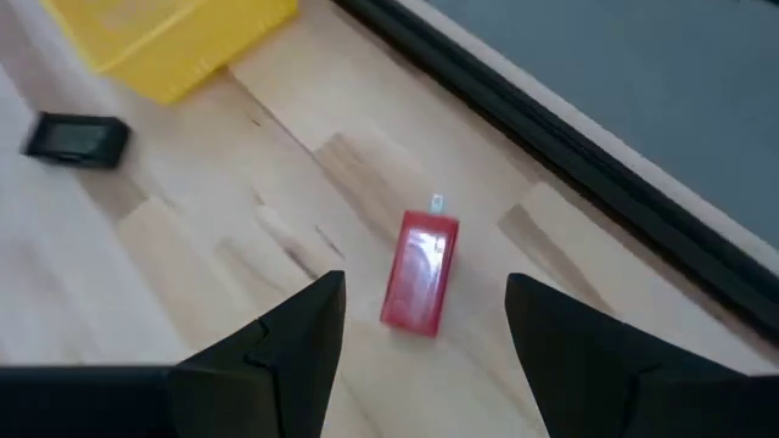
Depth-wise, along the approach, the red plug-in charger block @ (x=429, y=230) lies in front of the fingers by 8 centimeters.
